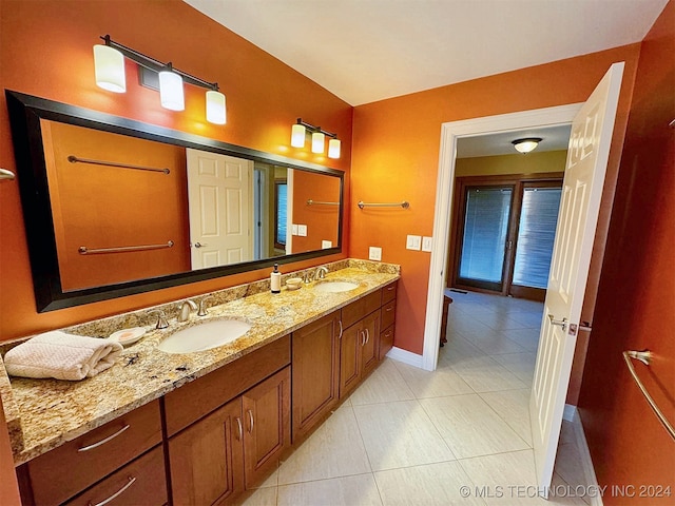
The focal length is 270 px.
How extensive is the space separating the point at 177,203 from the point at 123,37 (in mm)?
736

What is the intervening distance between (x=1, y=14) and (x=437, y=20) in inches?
71.4

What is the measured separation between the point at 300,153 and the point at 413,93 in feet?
3.69

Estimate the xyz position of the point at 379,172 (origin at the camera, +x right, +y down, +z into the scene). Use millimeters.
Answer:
(397, -769, 2607)

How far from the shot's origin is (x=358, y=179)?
273 cm

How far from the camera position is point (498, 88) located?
2.01 metres

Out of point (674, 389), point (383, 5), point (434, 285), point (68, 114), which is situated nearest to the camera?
point (674, 389)

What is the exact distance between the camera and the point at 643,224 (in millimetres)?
1289

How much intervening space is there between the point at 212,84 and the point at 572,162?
2144mm

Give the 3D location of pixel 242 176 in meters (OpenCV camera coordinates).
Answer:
(-0.62, -0.49, 1.77)

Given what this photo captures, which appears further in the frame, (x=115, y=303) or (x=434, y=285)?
(x=434, y=285)

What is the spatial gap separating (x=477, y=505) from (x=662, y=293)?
128 cm

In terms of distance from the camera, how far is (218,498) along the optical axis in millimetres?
1169

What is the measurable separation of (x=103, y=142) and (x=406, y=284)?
2.29 meters

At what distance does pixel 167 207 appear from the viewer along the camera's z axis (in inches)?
56.2

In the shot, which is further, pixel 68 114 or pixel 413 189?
pixel 413 189

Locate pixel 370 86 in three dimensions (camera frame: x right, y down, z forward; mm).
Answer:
(274, -1371, 2260)

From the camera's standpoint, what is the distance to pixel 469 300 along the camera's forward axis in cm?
460

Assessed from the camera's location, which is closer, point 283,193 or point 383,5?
point 383,5

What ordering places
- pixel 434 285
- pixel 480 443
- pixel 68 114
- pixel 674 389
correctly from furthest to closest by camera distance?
pixel 434 285 → pixel 480 443 → pixel 68 114 → pixel 674 389

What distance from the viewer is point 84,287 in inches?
45.5

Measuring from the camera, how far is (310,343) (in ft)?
5.19

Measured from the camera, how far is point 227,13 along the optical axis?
147 centimetres
